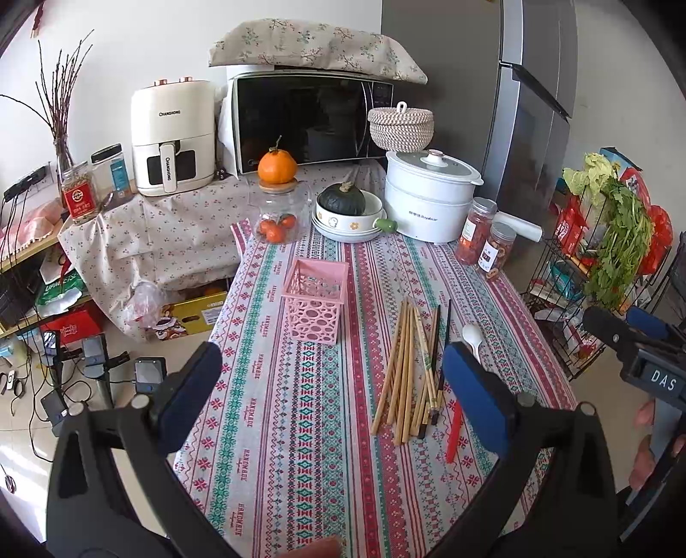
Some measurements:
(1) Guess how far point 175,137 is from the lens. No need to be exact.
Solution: 0.48 m, roughly.
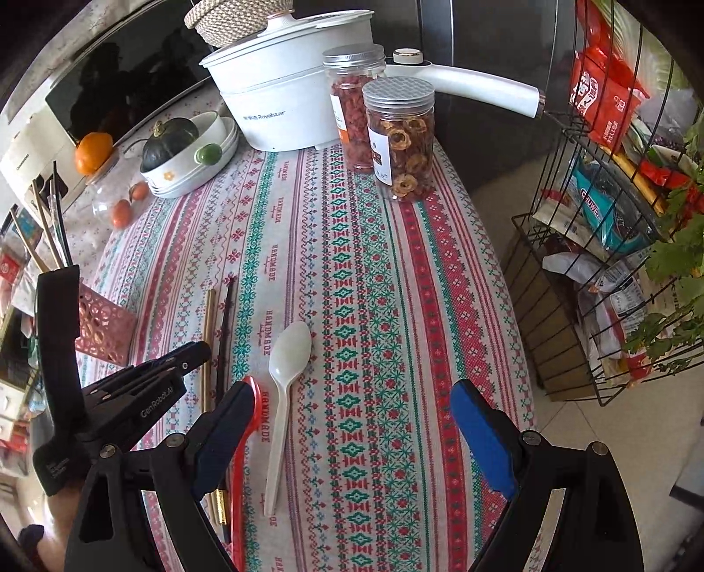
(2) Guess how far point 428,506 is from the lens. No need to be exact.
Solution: 0.14 m, roughly.
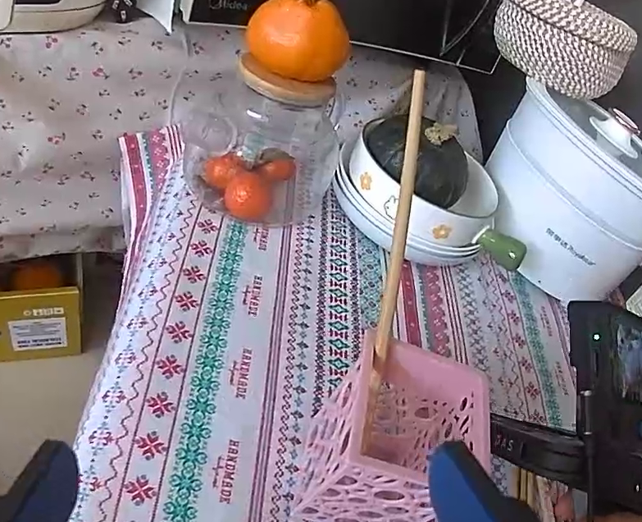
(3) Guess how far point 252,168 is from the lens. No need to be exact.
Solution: 0.43 m, roughly.
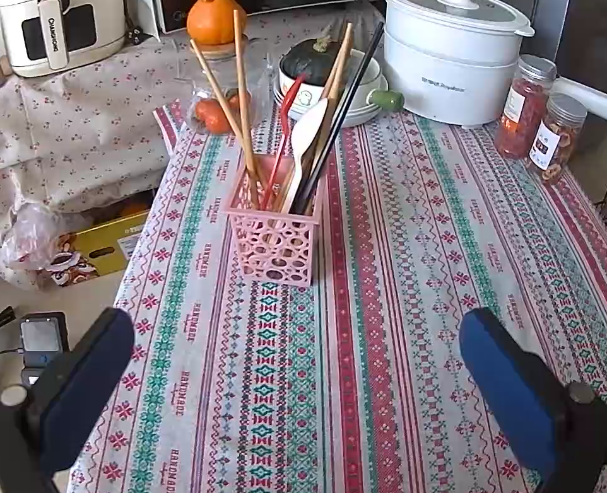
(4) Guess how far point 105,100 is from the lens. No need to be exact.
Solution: 0.56 m, roughly.
